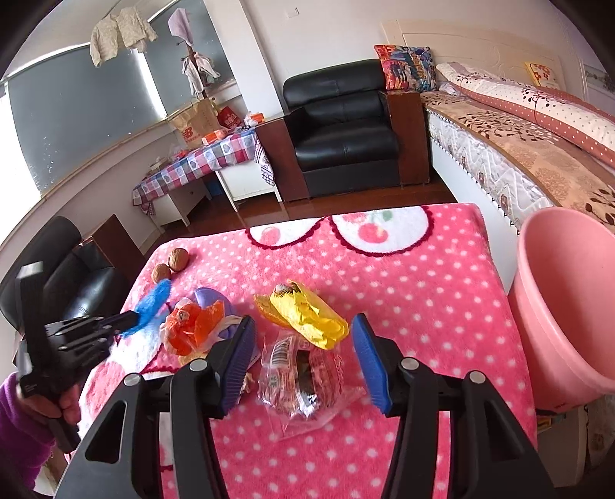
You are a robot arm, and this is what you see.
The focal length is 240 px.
**Determine the distance from the spot at pixel 304,459 to the spot at pixel 303,175. Measure in metres. Just the number.**
1.339

**farther from camera: the spot at pixel 289,453 or the spot at pixel 293,218?**
spot at pixel 293,218

**How far from the camera would you say the spot at pixel 304,459 is, in metres? Just the number.**
0.119

**How distant is the spot at pixel 289,453 from the spot at pixel 343,159, in metres? Just the number.**
1.256

**How much more distant than the spot at pixel 218,336 is the spot at pixel 343,159, in metres? Just the number.**
0.976

